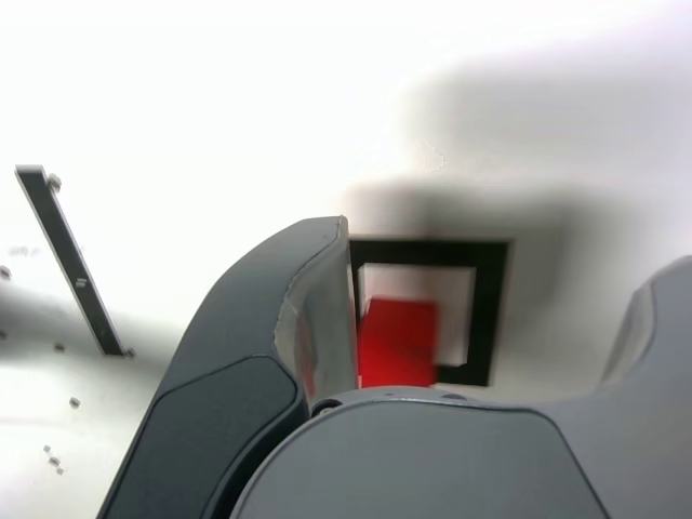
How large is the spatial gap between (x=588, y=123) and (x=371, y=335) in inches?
5.61

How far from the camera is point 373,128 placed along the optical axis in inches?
7.97

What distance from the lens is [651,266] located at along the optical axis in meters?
0.210

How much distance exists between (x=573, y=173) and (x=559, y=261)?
0.154ft

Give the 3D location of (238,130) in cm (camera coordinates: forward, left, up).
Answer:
(21.6, 5.3, 6.6)

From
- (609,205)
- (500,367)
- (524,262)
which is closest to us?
(609,205)

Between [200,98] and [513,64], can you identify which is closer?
[513,64]

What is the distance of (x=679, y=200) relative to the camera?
19.2 cm

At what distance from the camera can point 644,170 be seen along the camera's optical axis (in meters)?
0.189

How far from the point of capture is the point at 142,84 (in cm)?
21.3

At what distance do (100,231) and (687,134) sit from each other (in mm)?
315

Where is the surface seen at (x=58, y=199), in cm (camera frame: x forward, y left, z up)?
(25.9, 17.6, 3.8)

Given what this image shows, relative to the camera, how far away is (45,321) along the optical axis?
0.320 meters

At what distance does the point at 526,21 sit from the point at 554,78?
0.026 m

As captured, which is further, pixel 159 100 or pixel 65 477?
pixel 65 477

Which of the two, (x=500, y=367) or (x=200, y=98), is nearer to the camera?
(x=200, y=98)

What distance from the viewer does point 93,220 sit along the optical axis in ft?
0.859

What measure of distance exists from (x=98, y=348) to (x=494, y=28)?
1.104ft

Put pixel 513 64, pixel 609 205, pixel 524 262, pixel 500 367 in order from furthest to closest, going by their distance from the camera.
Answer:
pixel 500 367 → pixel 524 262 → pixel 609 205 → pixel 513 64

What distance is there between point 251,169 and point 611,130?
0.564 feet

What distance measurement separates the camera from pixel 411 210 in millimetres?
219

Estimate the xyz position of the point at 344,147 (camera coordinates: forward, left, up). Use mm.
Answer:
(210, -1, 56)

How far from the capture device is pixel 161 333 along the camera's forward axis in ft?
0.989
